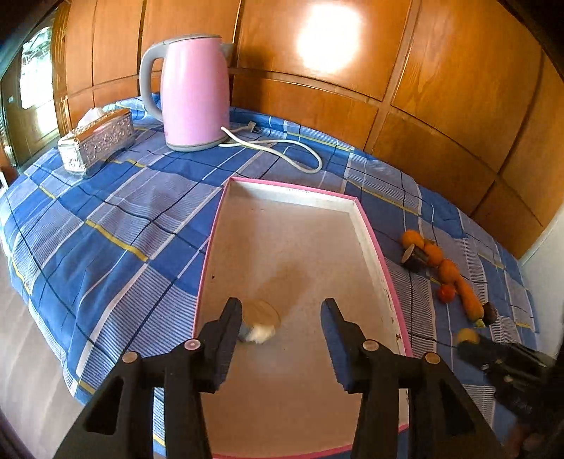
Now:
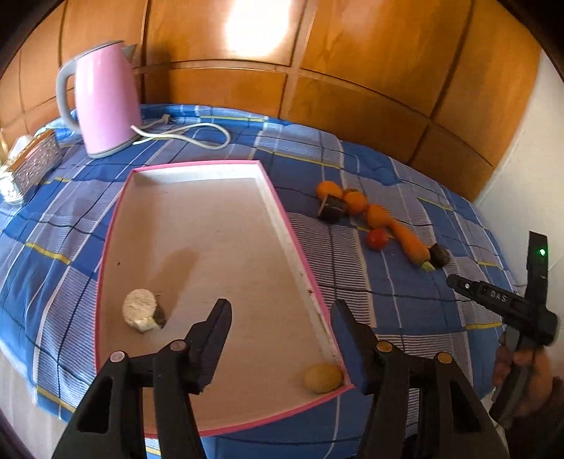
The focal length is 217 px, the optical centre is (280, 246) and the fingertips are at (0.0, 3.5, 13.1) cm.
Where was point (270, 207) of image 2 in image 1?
[366, 248]
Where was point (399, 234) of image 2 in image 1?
[462, 290]
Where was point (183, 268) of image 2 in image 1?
[285, 293]
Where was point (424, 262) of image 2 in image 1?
[478, 319]
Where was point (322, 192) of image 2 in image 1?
[407, 240]
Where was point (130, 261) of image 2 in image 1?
[227, 275]
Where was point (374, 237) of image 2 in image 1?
[444, 290]
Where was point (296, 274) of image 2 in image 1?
[386, 319]
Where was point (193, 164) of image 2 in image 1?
[291, 186]
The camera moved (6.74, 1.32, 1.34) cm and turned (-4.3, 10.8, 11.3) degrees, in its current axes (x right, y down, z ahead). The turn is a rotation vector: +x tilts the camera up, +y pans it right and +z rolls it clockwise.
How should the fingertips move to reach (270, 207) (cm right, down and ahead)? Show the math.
Same point in image 1: (366, 248)
Lens distortion: too large to triangulate
Estimated depth ≈ 26.4 cm
Right of the camera = (x − centre x) × depth ÷ focal length = (270 − 280) × 26.4 ÷ 217 = -1.2 cm
Down from the camera = (y − centre y) × depth ÷ focal length = (207 − 246) × 26.4 ÷ 217 = -4.7 cm
Offset = (right, down, depth) − fingertips = (-1.2, -4.7, 26.4) − (0.0, 3.5, 13.1) = (-1.2, -8.2, 13.3) cm
If I closed now, would that point be between the fingertips? no
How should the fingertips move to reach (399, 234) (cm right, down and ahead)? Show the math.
Same point in image 1: (462, 290)
Lens distortion: too large to triangulate
Estimated depth ≈ 29.4 cm
Right of the camera ≈ 18.2 cm
Down from the camera ≈ -1.7 cm
Offset = (right, down, depth) − fingertips = (18.2, -1.7, 29.4) − (0.0, 3.5, 13.1) = (18.2, -5.2, 16.3) cm
If I closed now, would that point be between the fingertips? no
